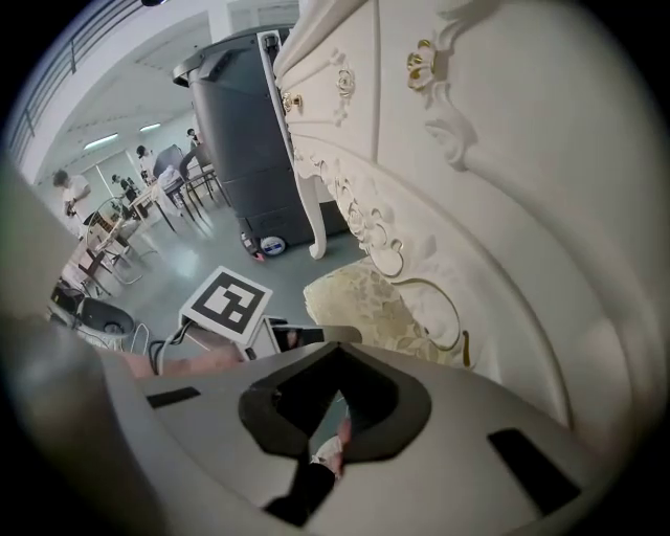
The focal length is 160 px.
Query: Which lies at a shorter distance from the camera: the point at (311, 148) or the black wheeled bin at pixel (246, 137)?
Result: The point at (311, 148)
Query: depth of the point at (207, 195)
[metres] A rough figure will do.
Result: 1.67m
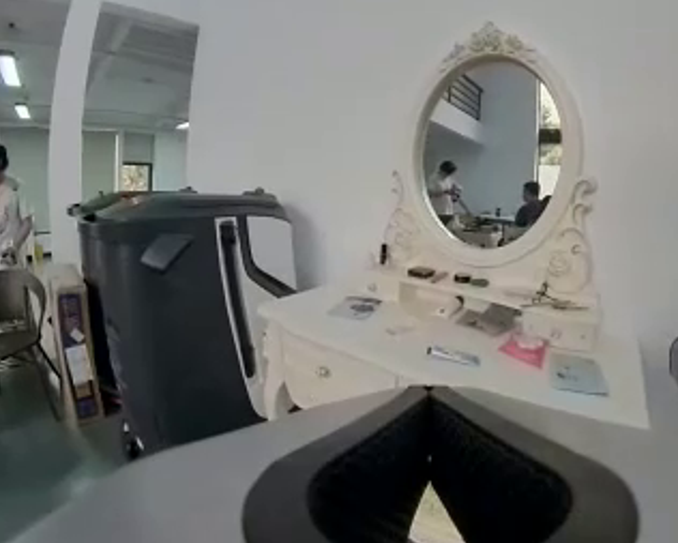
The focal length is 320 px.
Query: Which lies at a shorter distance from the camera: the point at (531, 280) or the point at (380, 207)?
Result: The point at (531, 280)
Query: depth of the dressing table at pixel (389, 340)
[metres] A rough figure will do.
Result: 0.76m
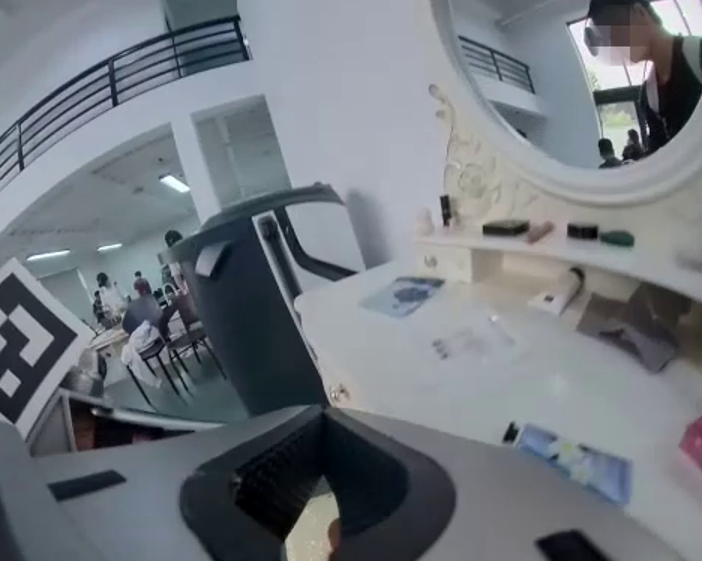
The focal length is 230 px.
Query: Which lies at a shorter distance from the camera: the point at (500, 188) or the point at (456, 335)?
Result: The point at (456, 335)
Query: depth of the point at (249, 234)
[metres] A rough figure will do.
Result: 0.66m
